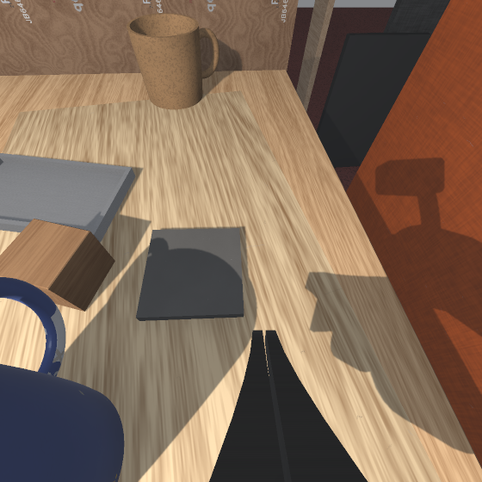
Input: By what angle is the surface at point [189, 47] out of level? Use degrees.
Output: 88 degrees.
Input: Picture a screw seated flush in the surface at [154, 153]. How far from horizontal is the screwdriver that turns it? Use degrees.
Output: 90 degrees.
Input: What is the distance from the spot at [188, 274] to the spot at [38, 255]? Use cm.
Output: 10.1 cm.
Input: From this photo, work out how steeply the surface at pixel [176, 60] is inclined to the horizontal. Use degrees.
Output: 88 degrees.
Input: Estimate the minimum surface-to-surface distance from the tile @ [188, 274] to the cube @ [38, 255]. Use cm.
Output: 3.0 cm.
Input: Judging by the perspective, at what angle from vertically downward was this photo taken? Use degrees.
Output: 33 degrees.
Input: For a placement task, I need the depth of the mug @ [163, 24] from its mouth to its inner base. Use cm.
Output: 7.7 cm.
